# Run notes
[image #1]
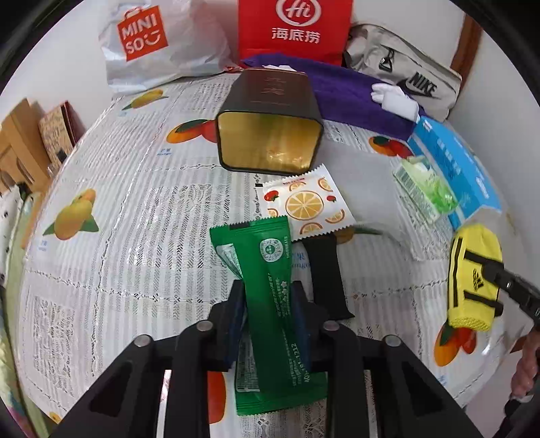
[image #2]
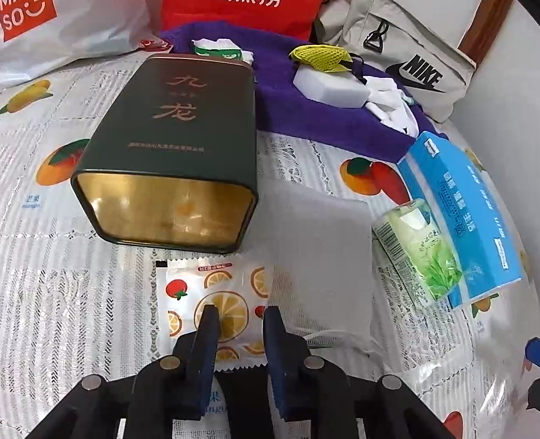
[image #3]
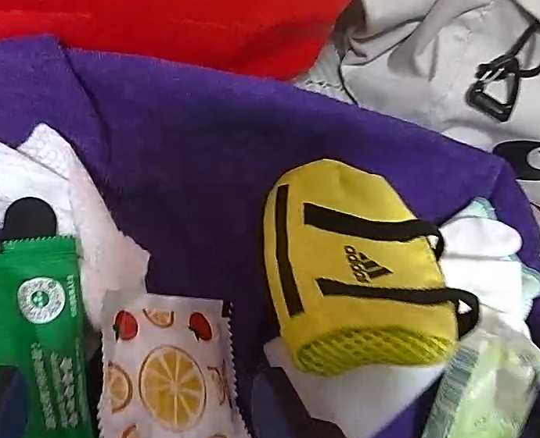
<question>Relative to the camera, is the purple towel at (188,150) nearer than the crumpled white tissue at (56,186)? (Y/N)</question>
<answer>N.</answer>
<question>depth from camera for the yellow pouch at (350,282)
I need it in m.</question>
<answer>0.169</answer>
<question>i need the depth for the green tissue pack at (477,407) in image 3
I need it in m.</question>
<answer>0.180</answer>
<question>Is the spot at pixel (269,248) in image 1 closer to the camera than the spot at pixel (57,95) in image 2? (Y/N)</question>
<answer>Y.</answer>
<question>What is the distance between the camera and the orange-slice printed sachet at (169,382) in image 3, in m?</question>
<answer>0.148</answer>
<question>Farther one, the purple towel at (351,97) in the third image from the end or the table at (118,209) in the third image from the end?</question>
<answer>purple towel</answer>
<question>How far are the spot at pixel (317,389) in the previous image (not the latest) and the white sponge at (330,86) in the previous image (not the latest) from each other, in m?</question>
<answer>0.268</answer>
